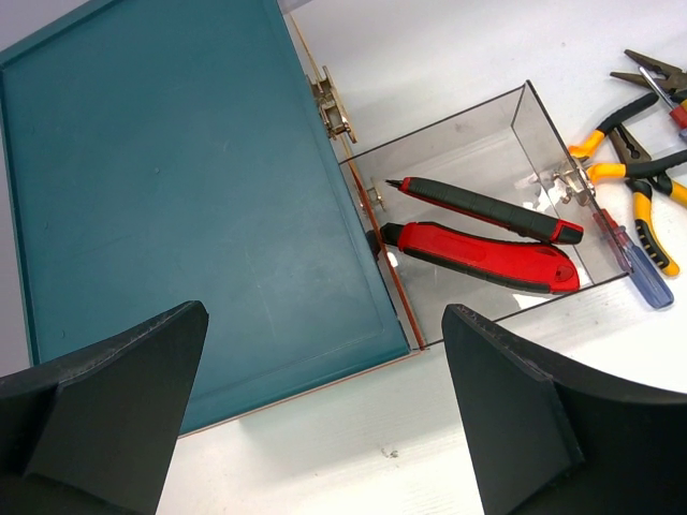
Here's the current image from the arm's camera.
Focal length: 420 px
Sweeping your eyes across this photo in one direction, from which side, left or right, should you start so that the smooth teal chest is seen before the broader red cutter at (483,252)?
left
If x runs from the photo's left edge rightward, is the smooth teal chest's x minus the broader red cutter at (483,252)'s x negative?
yes
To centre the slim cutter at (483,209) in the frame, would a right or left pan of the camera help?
right
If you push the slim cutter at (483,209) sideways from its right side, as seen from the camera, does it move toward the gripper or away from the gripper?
toward the gripper
